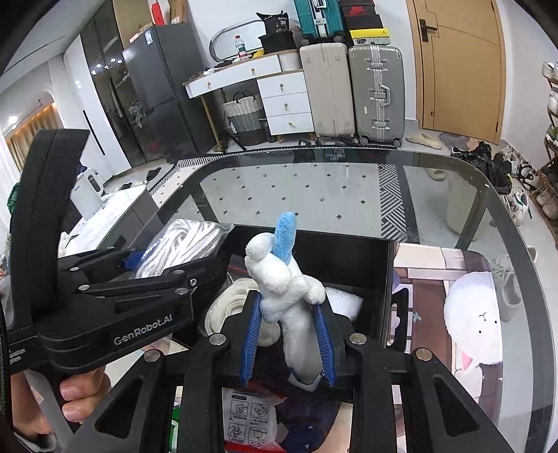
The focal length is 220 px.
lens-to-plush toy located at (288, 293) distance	104 millimeters
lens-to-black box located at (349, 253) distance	173 millimeters
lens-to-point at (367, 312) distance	173 millimeters
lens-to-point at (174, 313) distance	95 millimeters
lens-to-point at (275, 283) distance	100 millimeters
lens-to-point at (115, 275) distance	140 millimeters
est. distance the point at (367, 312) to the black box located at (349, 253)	57 millimeters
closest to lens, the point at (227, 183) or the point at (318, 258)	The point at (318, 258)
